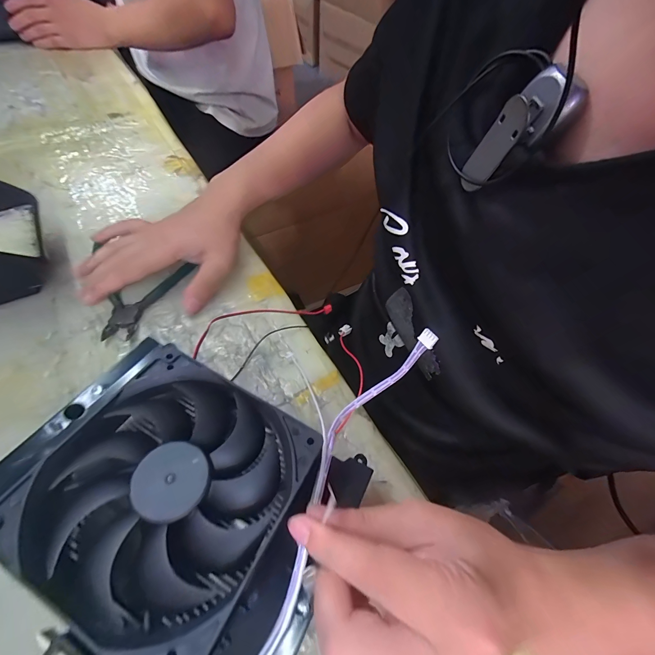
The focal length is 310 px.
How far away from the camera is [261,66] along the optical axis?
0.775 meters

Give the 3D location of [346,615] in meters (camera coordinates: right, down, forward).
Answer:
(0.008, 0.117, 0.128)

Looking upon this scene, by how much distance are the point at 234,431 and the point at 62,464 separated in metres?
0.085

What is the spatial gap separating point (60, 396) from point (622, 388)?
15.47 inches

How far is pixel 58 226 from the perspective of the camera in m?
0.375

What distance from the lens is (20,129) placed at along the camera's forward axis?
472 millimetres

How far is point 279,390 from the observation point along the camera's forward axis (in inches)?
11.05

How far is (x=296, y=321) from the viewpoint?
0.322 meters

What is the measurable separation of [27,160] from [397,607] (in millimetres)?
644

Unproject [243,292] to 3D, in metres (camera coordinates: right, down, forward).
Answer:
(-0.090, -0.038, 0.339)

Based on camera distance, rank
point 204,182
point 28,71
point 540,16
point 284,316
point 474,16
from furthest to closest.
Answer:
point 28,71, point 204,182, point 284,316, point 474,16, point 540,16

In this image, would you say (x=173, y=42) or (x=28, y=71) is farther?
(x=173, y=42)

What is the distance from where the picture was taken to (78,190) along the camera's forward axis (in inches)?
16.12

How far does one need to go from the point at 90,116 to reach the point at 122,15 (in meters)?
0.282

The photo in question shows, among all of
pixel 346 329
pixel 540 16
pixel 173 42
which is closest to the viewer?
pixel 540 16

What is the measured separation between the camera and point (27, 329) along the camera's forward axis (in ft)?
0.974

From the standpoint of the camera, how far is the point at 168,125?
51.0 cm

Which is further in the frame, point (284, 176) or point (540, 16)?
point (284, 176)

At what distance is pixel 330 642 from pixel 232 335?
0.783 ft

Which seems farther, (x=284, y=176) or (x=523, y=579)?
(x=284, y=176)

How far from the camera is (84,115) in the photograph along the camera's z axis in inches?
19.72

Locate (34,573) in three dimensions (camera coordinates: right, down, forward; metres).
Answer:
(-0.125, 0.105, 0.134)

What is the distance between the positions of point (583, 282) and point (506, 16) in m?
0.132
